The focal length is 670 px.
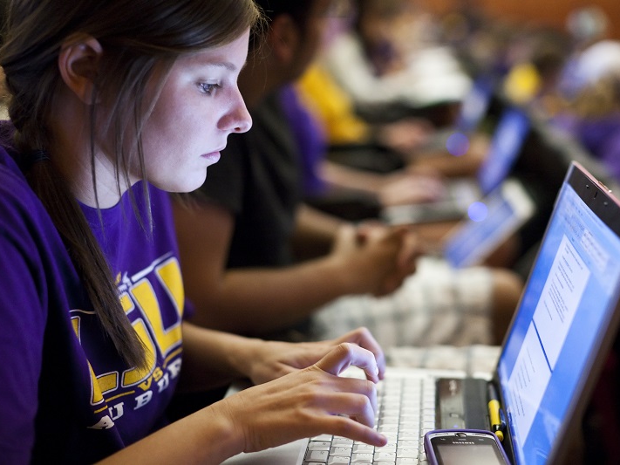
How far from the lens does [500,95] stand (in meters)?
3.18

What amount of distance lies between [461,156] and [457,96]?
1222 mm

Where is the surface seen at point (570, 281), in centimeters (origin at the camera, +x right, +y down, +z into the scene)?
(26, 5, 66)

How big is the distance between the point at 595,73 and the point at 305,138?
4.36m

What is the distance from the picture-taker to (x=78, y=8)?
0.69 metres

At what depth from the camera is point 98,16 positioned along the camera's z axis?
682 millimetres

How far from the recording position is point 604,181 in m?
1.53

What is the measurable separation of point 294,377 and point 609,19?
9.60 meters

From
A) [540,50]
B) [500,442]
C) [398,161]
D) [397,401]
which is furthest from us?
[540,50]

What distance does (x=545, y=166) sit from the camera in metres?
2.06

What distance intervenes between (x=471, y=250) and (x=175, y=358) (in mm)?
1209

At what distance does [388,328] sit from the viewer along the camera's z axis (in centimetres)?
157

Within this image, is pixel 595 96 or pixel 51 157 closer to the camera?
pixel 51 157

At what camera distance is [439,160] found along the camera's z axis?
10.6 feet

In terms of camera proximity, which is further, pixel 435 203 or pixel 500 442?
pixel 435 203

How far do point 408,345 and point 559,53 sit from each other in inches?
156

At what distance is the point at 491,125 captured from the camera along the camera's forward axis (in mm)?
3504

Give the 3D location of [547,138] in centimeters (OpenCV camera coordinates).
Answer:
(74, -29, 207)

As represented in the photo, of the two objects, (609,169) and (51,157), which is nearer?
(51,157)

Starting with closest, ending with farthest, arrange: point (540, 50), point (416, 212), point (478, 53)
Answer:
1. point (416, 212)
2. point (540, 50)
3. point (478, 53)

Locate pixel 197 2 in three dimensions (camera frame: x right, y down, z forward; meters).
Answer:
(-0.12, -0.24, 0.69)

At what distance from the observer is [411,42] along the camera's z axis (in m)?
7.10

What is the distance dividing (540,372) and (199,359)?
514mm
